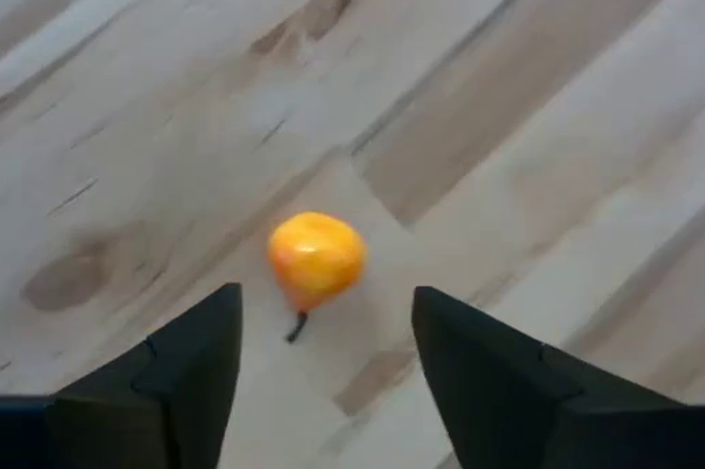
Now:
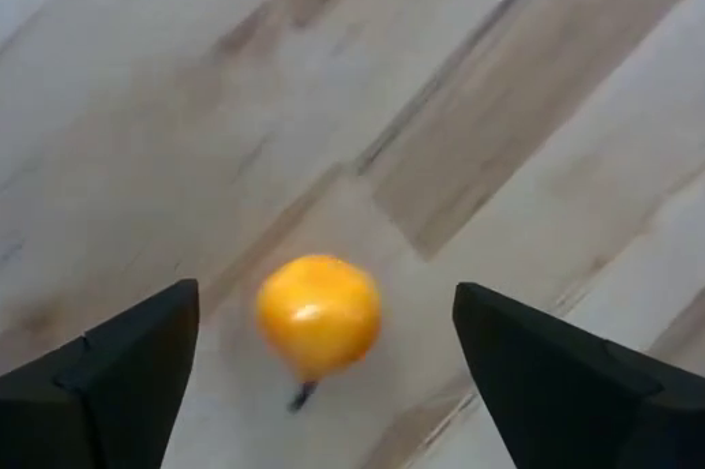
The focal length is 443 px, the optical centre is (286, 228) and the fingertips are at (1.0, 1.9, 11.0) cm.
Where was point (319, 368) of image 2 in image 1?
[312, 302]
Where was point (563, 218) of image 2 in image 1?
[513, 207]
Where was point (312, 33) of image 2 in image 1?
[324, 43]
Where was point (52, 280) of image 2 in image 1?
[111, 216]
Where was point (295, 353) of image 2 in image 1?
[295, 289]
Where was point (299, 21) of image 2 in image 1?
[315, 32]
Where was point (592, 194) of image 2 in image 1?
[538, 189]
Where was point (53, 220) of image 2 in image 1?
[115, 171]
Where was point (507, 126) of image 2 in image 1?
[473, 128]
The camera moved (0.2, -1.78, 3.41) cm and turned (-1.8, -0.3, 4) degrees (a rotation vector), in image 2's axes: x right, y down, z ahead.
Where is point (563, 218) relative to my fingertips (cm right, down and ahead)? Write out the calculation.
Same point in image 1: (513, 207)
Lens distortion: small
With the camera's turn undone = (513, 207) rotated by (1.8, 0.3, -4) degrees = (514, 177)
Shift in x = 514 - 563 = -49 px
Pixels from centre = 514 - 286 = 228 px
Depth = (focal length * move right - pixels from centre * move ahead) / shift = (443 * 0.2 - 228 * 3.41) / (-49) = (88.6 - 777.48) / (-49) = -688.88 / (-49) = 14.1 cm
Right of the camera = (x - centre x) * depth / focal length = (563 - 286) * 14.1 / 443 = 8.8 cm
Down from the camera = (y - centre y) * depth / focal length = (218 - 228) * 14.1 / 443 = -0.3 cm
Offset = (right, down, depth) - fingertips = (8.8, -0.3, 14.1) - (1.0, 1.9, 11.0) = (7.8, -2.2, 3.1) cm
If I closed now, would that point be between the fingertips? no
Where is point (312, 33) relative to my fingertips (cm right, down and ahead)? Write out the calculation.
Same point in image 1: (324, 43)
Lens distortion: small
With the camera's turn undone = (324, 43) rotated by (1.8, 0.3, -4) degrees = (313, 24)
Shift in y = 24 - 33 = -9 px, too small to triangulate
Depth by eye ~ 12.0 cm
Right of the camera = (x - centre x) * depth / focal length = (312 - 286) * 12.0 / 443 = 0.7 cm
Down from the camera = (y - centre y) * depth / focal length = (33 - 228) * 12.0 / 443 = -5.3 cm
Offset = (right, down, depth) - fingertips = (0.7, -5.3, 12.0) - (1.0, 1.9, 11.0) = (-0.3, -7.2, 1.0) cm
If I closed now, would that point be between the fingertips? no
